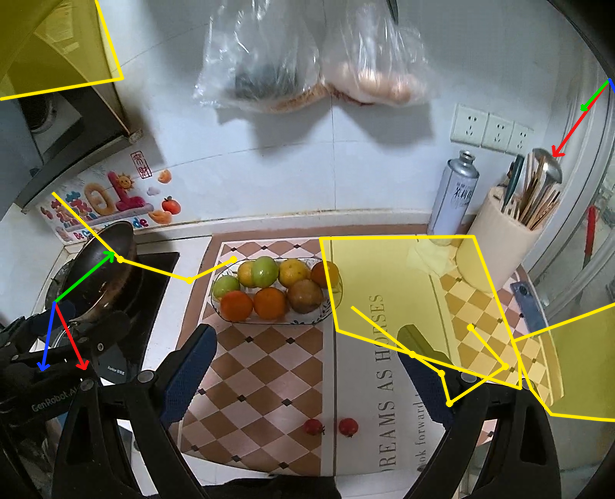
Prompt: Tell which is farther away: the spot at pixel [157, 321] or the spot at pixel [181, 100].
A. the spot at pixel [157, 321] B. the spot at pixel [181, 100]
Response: A

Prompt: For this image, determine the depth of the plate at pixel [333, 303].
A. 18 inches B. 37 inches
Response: A

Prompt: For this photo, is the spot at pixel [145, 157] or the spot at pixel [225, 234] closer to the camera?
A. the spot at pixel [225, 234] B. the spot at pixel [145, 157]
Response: B

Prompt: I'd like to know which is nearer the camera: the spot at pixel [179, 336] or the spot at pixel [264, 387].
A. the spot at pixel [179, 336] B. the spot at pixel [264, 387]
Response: B

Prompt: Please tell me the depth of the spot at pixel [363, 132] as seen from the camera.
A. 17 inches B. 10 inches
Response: A

